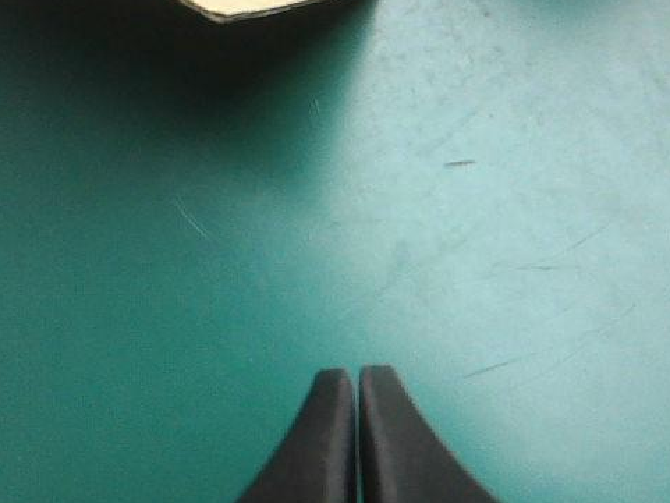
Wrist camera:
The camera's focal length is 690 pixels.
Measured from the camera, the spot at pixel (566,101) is 20.6cm away.
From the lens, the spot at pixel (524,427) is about 19.0cm away.
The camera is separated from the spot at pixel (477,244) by 20.1cm.
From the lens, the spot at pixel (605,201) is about 19.9cm away.
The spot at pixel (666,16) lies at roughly 20.7cm from the camera.
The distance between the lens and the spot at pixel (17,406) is 21.1cm.
